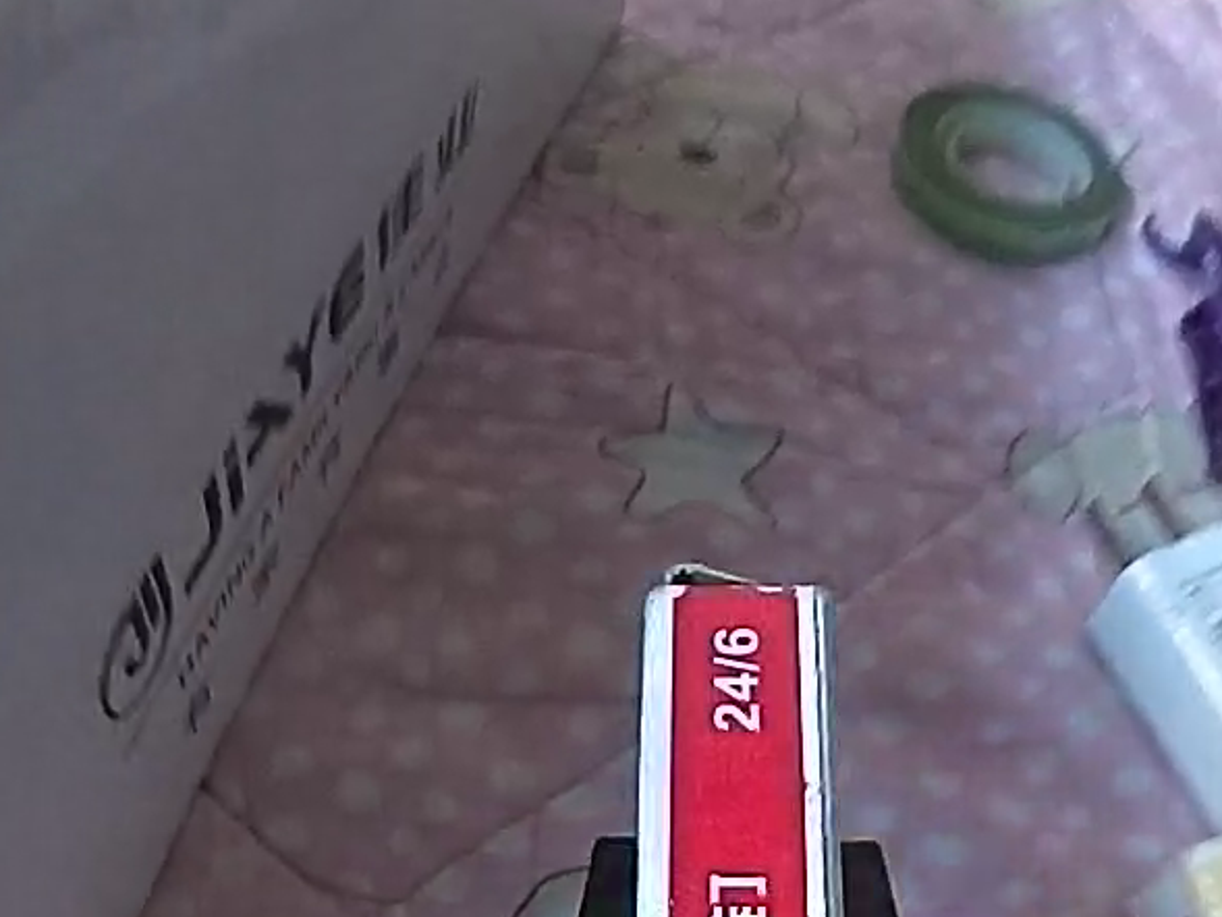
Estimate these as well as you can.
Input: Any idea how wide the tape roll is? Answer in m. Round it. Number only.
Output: 0.05
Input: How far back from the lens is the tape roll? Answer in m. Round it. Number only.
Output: 0.25
